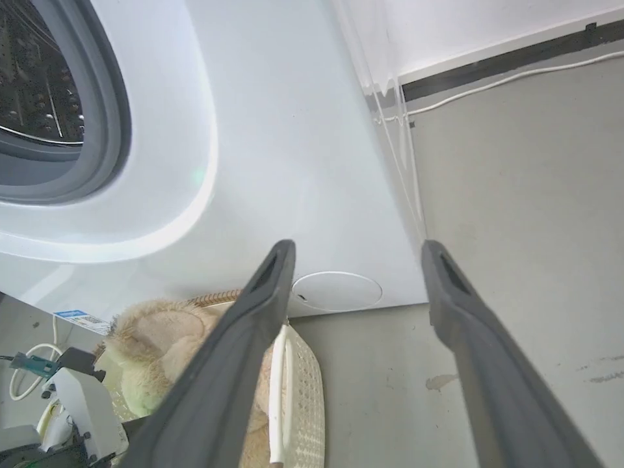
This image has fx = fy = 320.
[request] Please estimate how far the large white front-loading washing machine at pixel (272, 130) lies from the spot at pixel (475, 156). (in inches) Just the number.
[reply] 18.5
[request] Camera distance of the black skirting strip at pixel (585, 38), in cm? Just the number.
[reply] 55.7
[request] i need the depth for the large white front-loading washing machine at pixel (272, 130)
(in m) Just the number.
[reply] 0.219
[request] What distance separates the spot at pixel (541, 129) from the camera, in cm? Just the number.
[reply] 52.1
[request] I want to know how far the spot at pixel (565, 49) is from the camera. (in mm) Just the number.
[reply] 580
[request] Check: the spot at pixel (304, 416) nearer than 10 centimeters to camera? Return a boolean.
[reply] False
